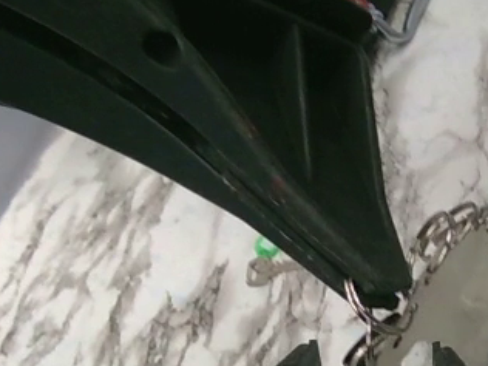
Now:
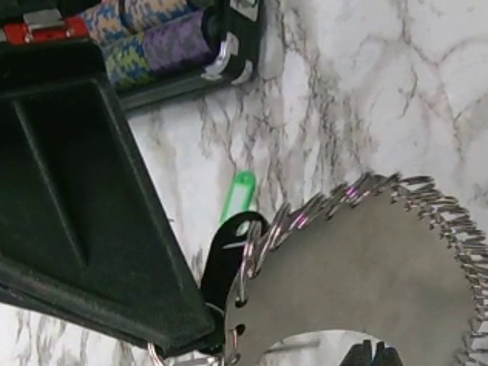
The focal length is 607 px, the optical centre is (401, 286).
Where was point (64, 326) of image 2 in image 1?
[56, 293]
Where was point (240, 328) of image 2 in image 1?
moved
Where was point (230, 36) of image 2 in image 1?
hidden
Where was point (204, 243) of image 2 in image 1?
[232, 257]
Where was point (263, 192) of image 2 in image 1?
hidden
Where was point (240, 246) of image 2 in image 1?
moved
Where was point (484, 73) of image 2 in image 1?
out of view
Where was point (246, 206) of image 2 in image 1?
hidden
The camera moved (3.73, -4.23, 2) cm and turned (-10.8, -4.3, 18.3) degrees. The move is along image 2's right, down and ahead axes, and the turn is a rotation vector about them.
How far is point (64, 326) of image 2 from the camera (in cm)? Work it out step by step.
Match in image 1: (56, 293)
Lens distortion: small
With the camera's turn undone = (56, 293) rotated by (10.8, 4.3, -18.3) degrees = (115, 279)
Disparity in x = 115 - 64 = 51 px
Pixels from centre = 115 - 401 = -286 px
Depth = (focal length * move right - pixels from centre * move ahead) / disparity = (607 * 3.73 - (-286) * 2) / 51 = (2264.11 - (-572)) / 51 = 2836.11 / 51 = 55.6 cm
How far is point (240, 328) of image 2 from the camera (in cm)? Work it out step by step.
Match in image 1: it moved, so can't triangulate
Depth ~ 16.7 cm
